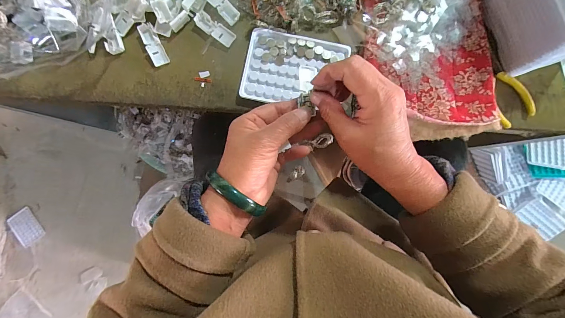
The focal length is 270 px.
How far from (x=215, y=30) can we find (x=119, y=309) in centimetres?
32.1

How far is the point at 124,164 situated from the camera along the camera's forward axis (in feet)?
3.377

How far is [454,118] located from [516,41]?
4.59 inches

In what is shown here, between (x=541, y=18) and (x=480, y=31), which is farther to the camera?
(x=480, y=31)

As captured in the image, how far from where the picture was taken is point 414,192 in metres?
0.242

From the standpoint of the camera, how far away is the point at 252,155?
24.6cm

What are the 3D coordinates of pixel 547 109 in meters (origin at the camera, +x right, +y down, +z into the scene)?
(0.355, -0.066, 0.345)

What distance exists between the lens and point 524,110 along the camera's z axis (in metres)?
0.342

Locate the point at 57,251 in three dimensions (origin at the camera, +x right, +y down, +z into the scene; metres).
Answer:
(-0.833, 0.342, 1.012)

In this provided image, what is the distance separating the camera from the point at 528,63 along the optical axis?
312 mm

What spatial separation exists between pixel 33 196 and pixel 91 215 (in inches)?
8.94

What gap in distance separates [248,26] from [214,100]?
0.354ft

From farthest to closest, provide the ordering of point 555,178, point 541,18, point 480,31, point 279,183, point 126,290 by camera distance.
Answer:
point 279,183
point 555,178
point 480,31
point 541,18
point 126,290

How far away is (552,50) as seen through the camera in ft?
0.912

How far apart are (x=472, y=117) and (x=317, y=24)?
0.767ft

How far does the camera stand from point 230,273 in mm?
254

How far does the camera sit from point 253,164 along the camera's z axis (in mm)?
246

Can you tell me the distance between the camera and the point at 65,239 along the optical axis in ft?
3.319

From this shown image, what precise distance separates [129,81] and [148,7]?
0.095 m

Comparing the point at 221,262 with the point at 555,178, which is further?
the point at 555,178

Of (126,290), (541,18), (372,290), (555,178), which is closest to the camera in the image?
(372,290)

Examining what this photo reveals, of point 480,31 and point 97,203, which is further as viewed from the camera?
point 97,203

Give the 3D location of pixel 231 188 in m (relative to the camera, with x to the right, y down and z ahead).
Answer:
(-0.047, 0.027, 0.245)
